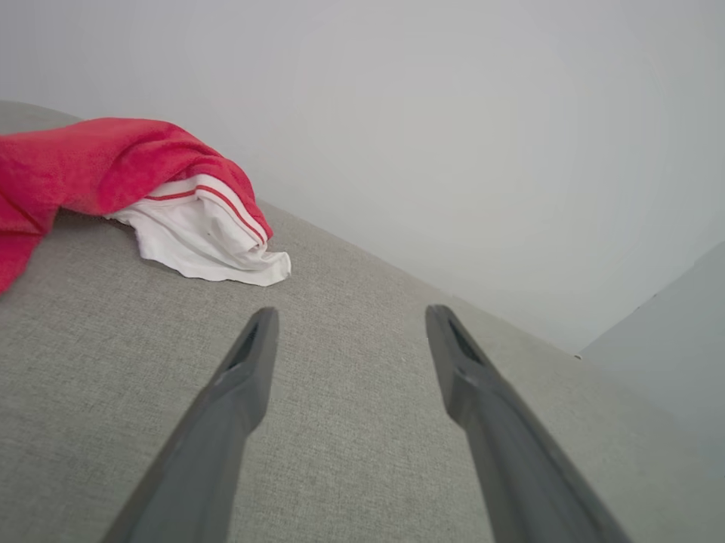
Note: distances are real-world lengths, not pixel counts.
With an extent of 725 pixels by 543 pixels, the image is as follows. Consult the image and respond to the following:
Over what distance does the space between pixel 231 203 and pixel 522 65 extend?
41.4 centimetres

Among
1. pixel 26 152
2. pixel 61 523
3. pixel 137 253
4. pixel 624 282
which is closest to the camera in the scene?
pixel 61 523

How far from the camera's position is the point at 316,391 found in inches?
10.07

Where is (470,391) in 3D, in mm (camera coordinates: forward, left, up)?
(80, -23, -25)

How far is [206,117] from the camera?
0.477 meters

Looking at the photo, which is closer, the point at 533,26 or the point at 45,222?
the point at 45,222

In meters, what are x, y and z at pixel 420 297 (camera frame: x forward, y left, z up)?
(0.428, -0.065, -0.029)

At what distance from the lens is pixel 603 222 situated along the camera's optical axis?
0.609 metres

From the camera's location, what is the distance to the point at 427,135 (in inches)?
20.04

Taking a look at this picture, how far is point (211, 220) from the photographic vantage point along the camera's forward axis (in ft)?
0.890

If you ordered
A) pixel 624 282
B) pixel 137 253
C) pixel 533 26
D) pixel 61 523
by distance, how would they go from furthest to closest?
pixel 624 282 > pixel 533 26 > pixel 137 253 > pixel 61 523

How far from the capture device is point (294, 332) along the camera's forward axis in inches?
11.31

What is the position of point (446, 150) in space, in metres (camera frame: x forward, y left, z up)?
(0.523, -0.118, 0.171)

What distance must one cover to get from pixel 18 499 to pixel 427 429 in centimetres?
23.5

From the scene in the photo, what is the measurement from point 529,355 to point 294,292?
0.301 metres

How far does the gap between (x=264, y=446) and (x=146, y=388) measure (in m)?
0.074

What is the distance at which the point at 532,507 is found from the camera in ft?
0.195

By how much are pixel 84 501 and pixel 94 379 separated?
0.061 m

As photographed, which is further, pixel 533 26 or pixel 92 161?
pixel 533 26

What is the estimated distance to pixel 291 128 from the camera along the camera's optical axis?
49.1 centimetres

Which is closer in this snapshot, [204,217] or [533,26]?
[204,217]

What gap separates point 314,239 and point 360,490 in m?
0.255

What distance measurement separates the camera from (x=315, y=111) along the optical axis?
1.579 feet
